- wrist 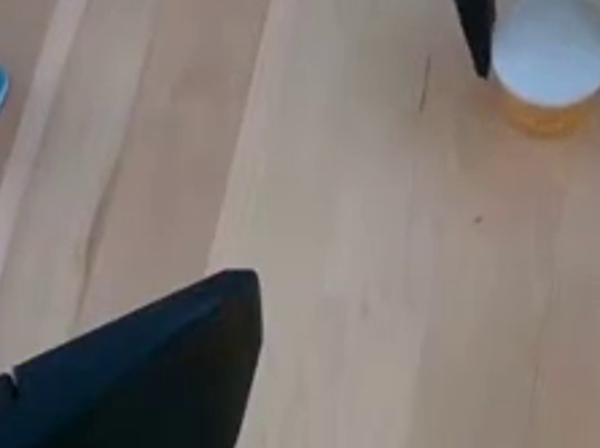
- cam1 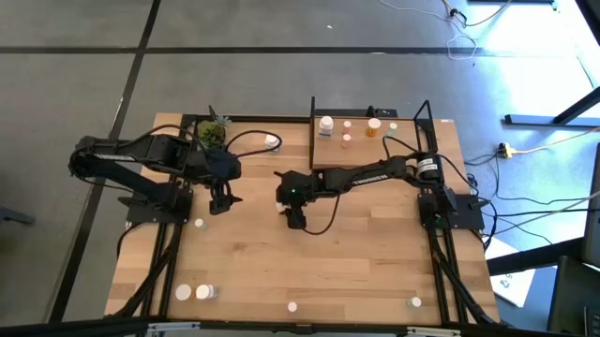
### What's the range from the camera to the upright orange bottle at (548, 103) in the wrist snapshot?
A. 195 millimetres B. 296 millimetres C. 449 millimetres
B

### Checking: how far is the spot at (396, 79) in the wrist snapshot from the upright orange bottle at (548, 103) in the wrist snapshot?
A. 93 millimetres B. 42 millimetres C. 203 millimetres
A

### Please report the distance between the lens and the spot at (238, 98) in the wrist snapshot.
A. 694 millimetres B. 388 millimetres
B

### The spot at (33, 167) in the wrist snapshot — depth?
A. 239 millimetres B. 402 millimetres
B

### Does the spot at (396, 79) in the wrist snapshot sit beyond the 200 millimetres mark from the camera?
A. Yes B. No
A

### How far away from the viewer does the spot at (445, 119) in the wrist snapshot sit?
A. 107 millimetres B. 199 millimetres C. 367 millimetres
C

